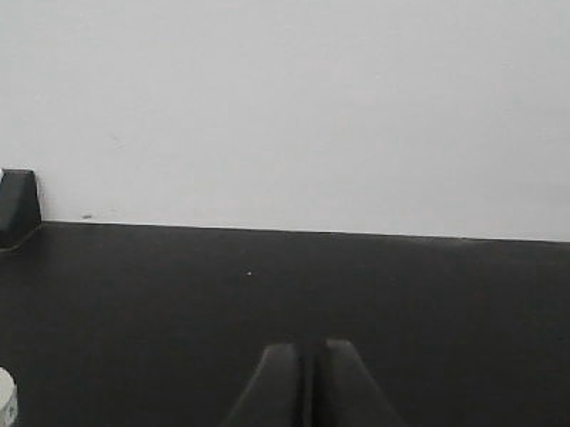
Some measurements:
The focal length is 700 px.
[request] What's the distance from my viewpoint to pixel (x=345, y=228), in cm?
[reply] 88.4 centimeters.
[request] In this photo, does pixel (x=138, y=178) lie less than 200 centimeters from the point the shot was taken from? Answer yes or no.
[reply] Yes.
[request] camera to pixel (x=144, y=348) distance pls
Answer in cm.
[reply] 62.7 centimeters.
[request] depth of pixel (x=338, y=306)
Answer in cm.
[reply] 70.3 centimeters.
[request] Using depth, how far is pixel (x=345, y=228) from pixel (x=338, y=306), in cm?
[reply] 19.7 centimeters.
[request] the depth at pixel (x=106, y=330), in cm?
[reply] 65.5 centimeters.
